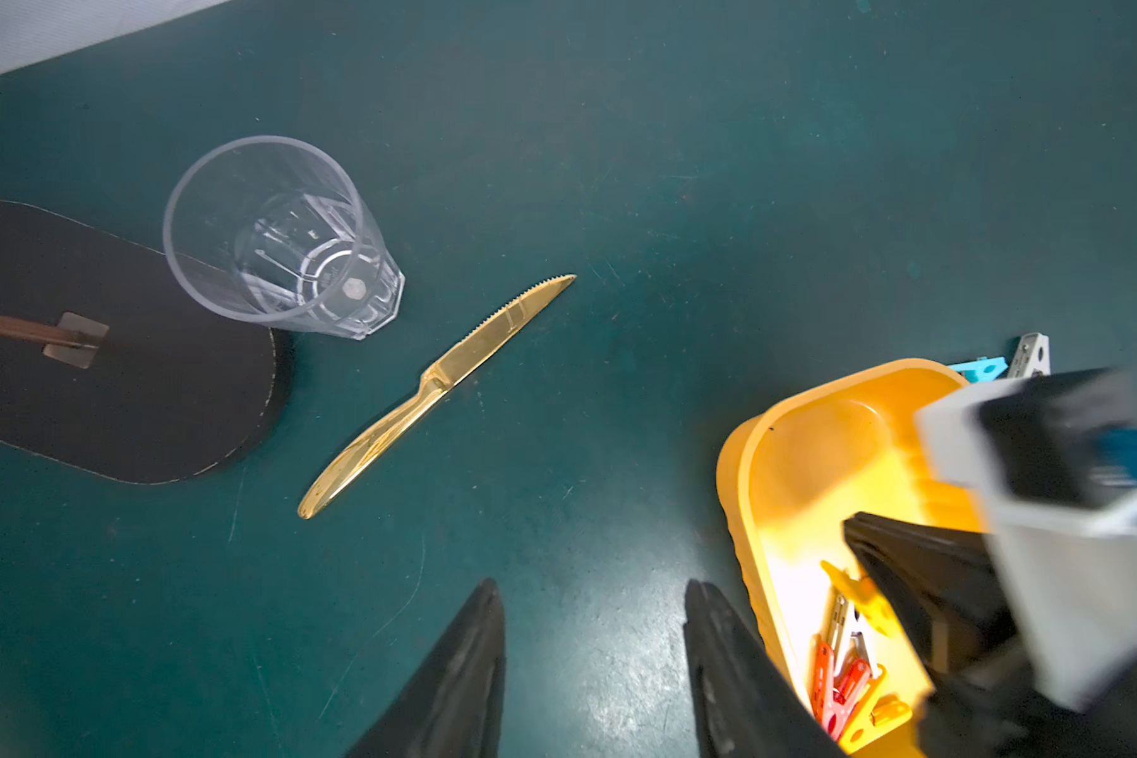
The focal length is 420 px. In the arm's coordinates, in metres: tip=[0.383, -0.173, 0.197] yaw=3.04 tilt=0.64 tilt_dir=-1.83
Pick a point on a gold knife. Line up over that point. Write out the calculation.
Gold knife: at (503, 324)
Spot straight below the gripper: (569, 504)
Error right in the picture ≈ -0.046 m
Error up in the picture ≈ 0.110 m
Picture right, in the arm's axes = (cos(yaw), sin(yaw)) = (cos(3.04), sin(3.04)) = (-0.995, 0.101)
Picture up, in the arm's axes = (-sin(yaw), cos(yaw)) = (-0.101, -0.995)
Move = error right × picture right + error up × picture up = -0.046 × (-0.995, 0.101) + 0.110 × (-0.101, -0.995) = (0.035, -0.114) m
New position = tip + move = (0.383, -0.173) + (0.035, -0.114) = (0.418, -0.287) m
Distance to move = √(0.035² + (-0.114)²) = 0.119 m
Lined up before the move (within 0.02 m)? 0.119 ≥ 0.02, so no
